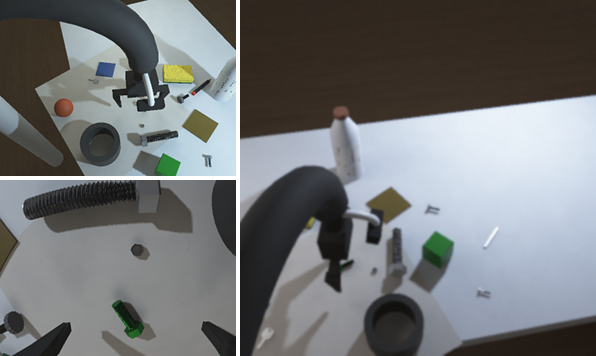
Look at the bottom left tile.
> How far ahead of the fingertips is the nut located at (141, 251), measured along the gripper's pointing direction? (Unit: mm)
Looks like 20 mm.
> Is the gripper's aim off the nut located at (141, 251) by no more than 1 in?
no
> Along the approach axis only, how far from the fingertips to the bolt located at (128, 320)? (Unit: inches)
Around 0.5 in forward.
